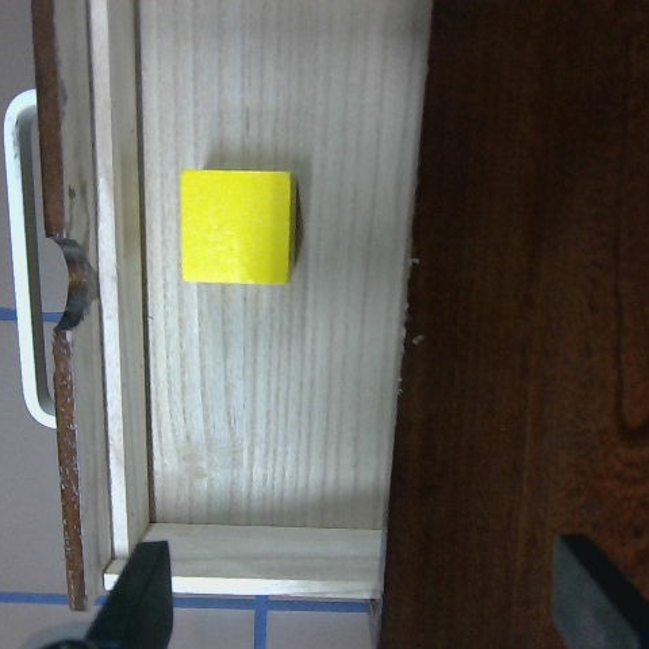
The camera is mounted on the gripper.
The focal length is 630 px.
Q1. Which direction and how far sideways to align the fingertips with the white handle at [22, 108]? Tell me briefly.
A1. From here, 14.5 centimeters left.

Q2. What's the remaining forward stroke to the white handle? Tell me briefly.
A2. 14.2 centimeters more.

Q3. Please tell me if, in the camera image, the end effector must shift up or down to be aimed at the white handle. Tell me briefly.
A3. Up.

